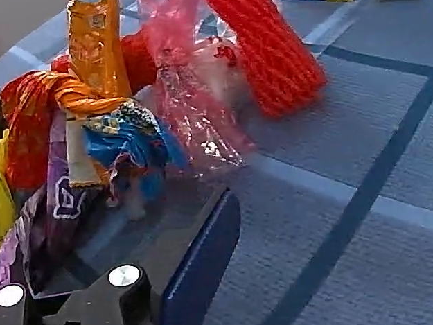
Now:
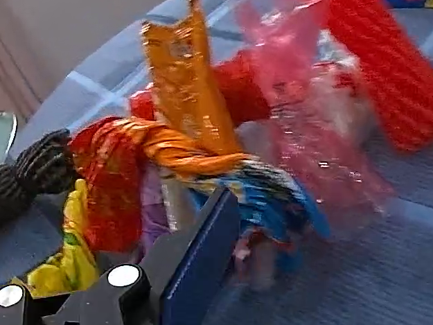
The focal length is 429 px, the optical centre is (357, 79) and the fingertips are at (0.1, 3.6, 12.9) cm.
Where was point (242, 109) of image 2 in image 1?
[137, 71]
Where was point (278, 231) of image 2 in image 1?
[139, 158]
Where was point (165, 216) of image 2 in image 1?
[65, 152]
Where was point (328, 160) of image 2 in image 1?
[198, 114]
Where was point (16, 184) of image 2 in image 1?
out of view
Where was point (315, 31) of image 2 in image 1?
[201, 8]
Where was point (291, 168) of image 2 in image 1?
[168, 119]
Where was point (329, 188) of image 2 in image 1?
[197, 137]
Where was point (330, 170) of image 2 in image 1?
[199, 122]
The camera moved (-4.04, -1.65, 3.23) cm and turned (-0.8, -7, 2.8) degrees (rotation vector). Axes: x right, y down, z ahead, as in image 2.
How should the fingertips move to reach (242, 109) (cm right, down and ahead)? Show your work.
Same point in image 1: (137, 71)
Lens distortion: too large to triangulate
Depth ~ 20.6 cm
Right of the camera ~ -5.7 cm
Down from the camera ~ 1.4 cm
From the fingertips = (right, down, depth) - fingertips = (-5.7, 1.4, 20.6) - (0.1, 3.6, 12.9) = (-5.8, -2.2, 7.7) cm
Between the fingers? no
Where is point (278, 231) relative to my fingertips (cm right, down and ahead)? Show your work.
Same point in image 1: (139, 158)
Lens distortion: noticeable, but triangulation still works here
With the camera's turn undone = (139, 158) rotated by (0.8, 7, -2.8) degrees = (205, 157)
Disparity in y = 157 - 231 = -74 px
Pixels from centre = 157 - 79 = 78 px
Depth = (focal length * move down - pixels from centre * move ahead) / disparity = (429 * (-1.65) - 78 * 3.23) / (-74) = (-707.85 - 251.94) / (-74) = -959.79 / (-74) = 13.0 cm
Right of the camera ~ -2.6 cm
Down from the camera ~ 4.9 cm
From the fingertips = (right, down, depth) - fingertips = (-2.6, 4.9, 13.0) - (0.1, 3.6, 12.9) = (-2.7, 1.3, 0.1) cm
Between the fingers? maybe
